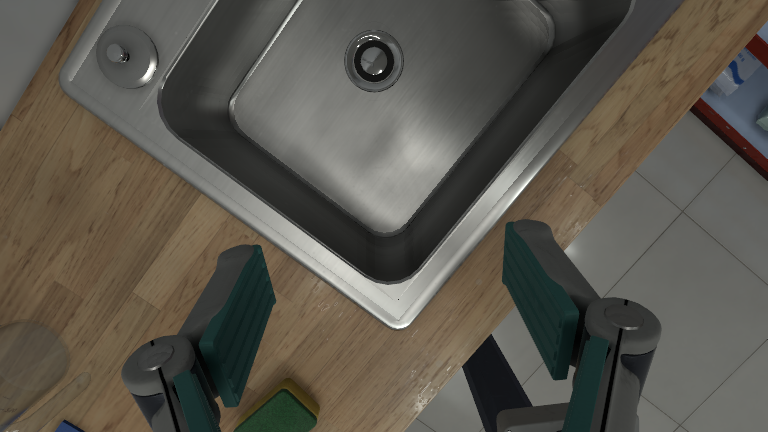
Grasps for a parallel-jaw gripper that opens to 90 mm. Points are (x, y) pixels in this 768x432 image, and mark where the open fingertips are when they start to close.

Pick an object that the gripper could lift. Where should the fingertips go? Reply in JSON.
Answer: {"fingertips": [[121, 97], [137, 17]]}

